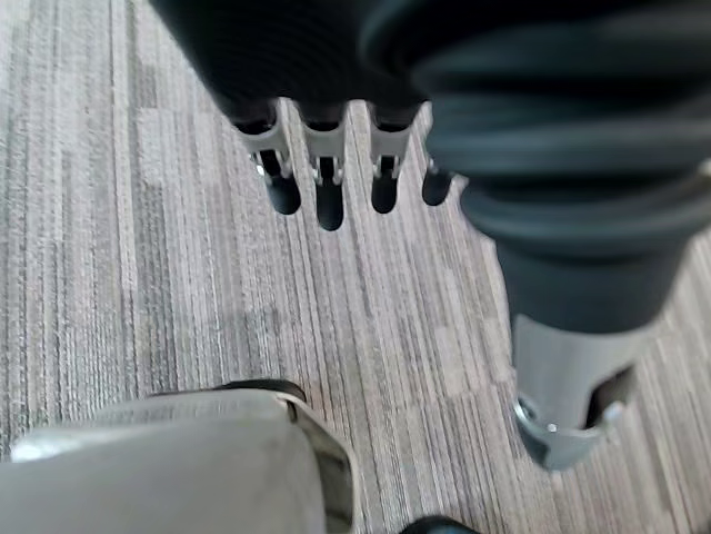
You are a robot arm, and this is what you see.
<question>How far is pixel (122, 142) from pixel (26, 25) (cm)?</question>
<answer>17.9 centimeters</answer>
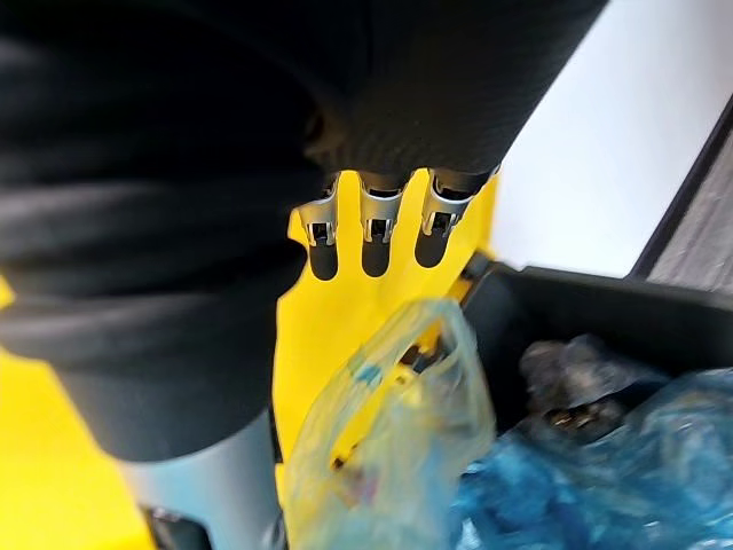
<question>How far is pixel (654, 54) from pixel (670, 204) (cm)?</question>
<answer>25.0 centimeters</answer>
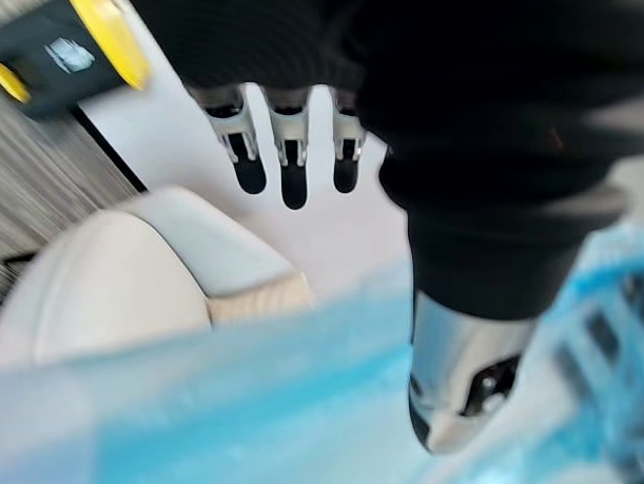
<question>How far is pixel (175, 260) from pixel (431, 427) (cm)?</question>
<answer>94.9 centimeters</answer>
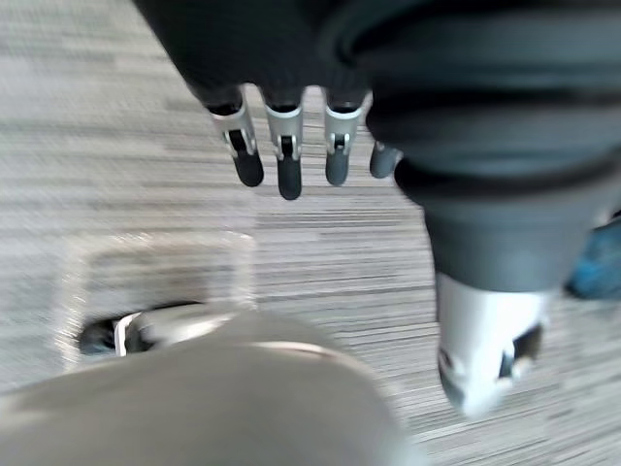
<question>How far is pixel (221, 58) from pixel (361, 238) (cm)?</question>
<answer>61.2 centimeters</answer>
